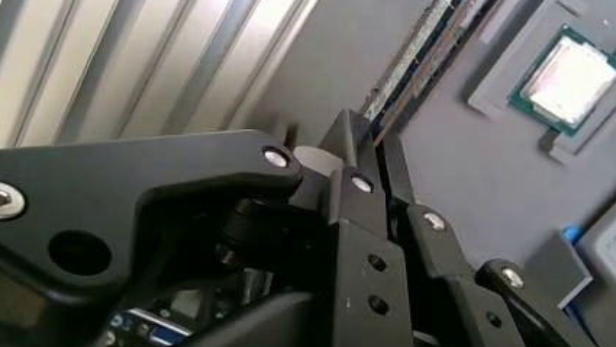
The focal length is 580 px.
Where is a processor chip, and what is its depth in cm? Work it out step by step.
Location: (568, 79)
Edges: (541, 119), (595, 47)
Apparent span = √((595 − 541)² + (119 − 47)²) = 90 px
True span ≈ 3.6 cm
Depth = focal length × true span / apparent span = 580 × 3.6 / 90 = 23.2 cm
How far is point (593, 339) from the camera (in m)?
0.253
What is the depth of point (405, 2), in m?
0.232
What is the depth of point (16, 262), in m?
0.061
